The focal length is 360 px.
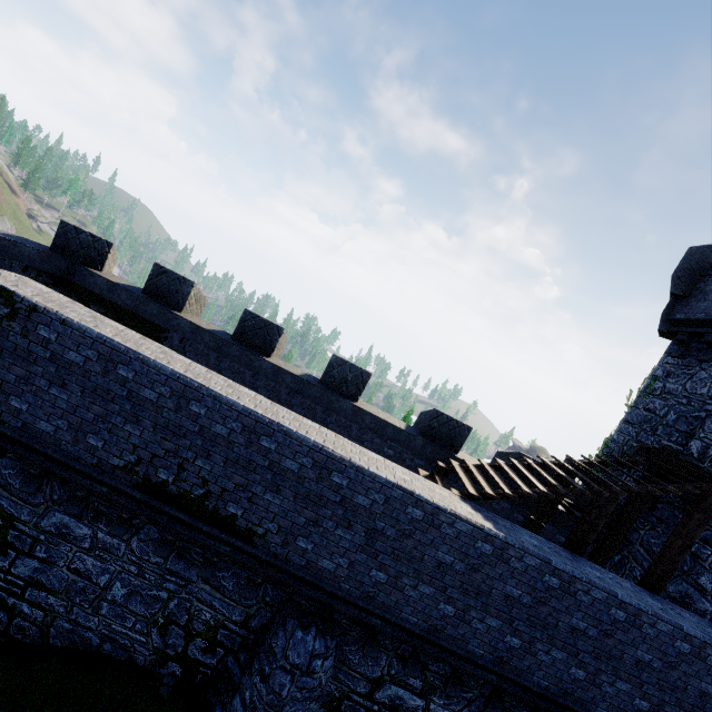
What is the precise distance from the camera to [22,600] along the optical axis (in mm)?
7773

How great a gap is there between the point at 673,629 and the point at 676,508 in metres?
4.24

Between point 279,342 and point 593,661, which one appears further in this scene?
point 279,342

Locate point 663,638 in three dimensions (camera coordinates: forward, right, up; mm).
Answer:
(7086, 6123, -5613)

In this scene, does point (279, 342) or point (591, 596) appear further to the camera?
point (279, 342)

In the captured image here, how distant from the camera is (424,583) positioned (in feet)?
23.1

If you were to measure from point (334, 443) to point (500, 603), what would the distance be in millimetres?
4564

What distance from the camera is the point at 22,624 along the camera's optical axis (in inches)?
309

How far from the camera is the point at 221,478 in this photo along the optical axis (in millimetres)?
6844

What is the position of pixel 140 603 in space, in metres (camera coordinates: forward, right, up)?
(7.74, -4.68, -5.38)

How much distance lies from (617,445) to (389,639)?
1075 centimetres

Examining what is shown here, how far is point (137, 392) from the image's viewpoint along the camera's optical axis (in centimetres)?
667

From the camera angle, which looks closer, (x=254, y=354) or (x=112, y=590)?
(x=112, y=590)

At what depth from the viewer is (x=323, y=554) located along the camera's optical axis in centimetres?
698

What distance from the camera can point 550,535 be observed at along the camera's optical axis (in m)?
11.1

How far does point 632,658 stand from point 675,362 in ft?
31.5

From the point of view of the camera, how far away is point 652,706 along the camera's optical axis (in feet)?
23.9

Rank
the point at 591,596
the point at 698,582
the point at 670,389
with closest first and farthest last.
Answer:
1. the point at 591,596
2. the point at 698,582
3. the point at 670,389

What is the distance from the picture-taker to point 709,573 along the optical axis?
8.70 m

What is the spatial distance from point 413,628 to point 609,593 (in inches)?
154

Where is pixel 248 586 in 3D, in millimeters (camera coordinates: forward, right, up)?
(7488, -2258, -4856)

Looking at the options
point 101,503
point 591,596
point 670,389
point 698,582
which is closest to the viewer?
point 591,596

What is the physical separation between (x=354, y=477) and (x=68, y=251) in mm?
10494
